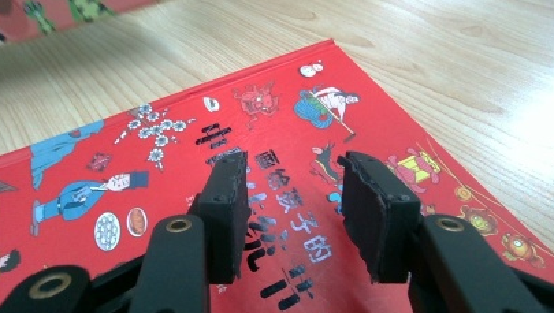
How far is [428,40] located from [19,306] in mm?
230

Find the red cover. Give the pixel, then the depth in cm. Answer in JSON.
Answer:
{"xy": [119, 164], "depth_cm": 13.7}

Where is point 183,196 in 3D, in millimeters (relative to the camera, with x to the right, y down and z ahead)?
(-40, 17, 126)

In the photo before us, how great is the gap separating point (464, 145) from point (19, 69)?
28.3 centimetres

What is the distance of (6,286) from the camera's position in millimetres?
108

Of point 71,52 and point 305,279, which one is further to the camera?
point 71,52

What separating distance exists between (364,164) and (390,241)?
0.02 m

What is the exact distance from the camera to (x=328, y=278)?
105 mm

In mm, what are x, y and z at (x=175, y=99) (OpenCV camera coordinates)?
(-55, -31, 161)

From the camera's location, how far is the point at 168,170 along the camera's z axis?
0.440 ft

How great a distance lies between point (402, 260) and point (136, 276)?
0.06 m

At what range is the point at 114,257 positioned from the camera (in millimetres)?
112

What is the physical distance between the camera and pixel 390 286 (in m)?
0.10

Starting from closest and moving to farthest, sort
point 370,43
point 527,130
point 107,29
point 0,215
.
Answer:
point 0,215 → point 527,130 → point 370,43 → point 107,29

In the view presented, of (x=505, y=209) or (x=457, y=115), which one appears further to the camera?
(x=457, y=115)

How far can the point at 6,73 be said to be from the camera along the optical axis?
0.20 meters

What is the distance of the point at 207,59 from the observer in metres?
0.20

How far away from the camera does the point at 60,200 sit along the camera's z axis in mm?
128
